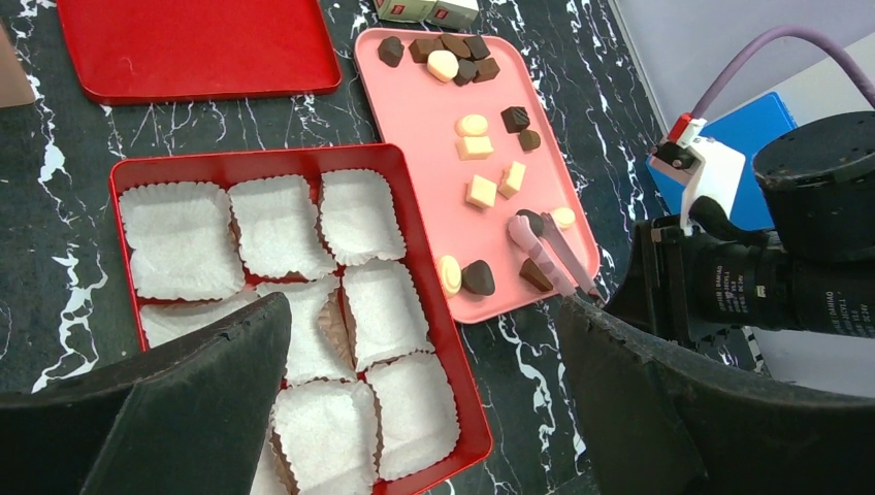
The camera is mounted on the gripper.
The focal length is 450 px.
Could you say whether the dark chocolate at pixel 515,116 or the red box at pixel 226,169 is closer to the end effector tips?
red box
After a 180 mm push forward along its pointing axis, is the end effector still shy of the pink tray at pixel 417,105? (Y/N)
Y.
Is the pink tray at pixel 417,105 sitting left or right of the fingertips?
left
